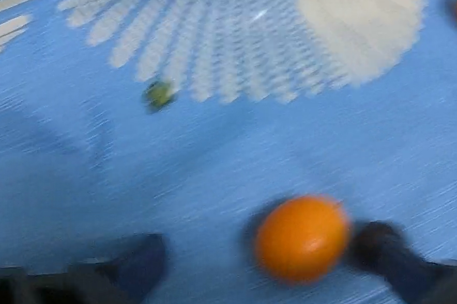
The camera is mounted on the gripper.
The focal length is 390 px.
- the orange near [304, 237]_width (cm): 3
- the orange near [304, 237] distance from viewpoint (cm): 15
